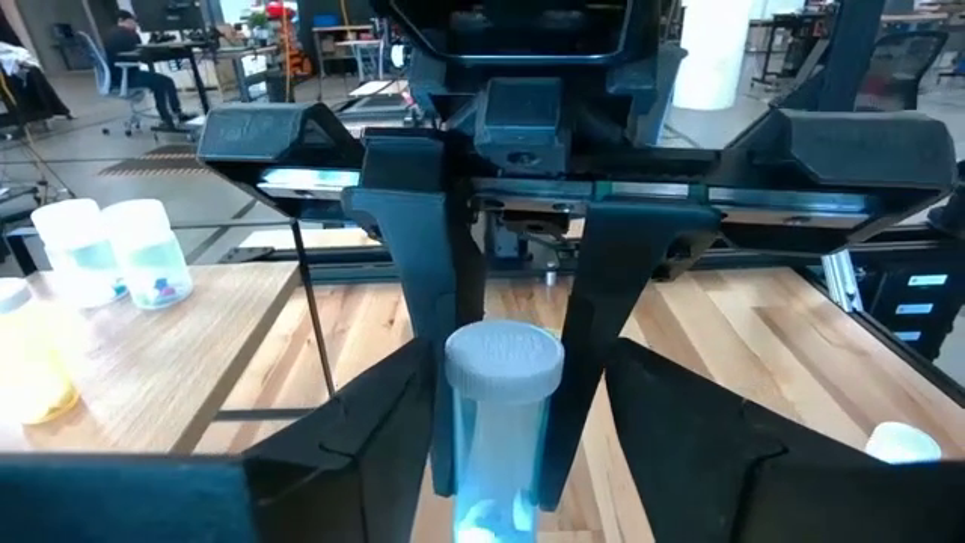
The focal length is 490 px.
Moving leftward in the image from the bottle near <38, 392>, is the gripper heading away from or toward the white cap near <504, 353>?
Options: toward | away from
away from
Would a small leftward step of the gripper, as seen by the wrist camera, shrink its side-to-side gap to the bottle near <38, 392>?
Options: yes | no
yes
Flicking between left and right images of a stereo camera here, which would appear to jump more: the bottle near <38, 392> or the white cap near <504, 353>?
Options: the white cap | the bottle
the white cap
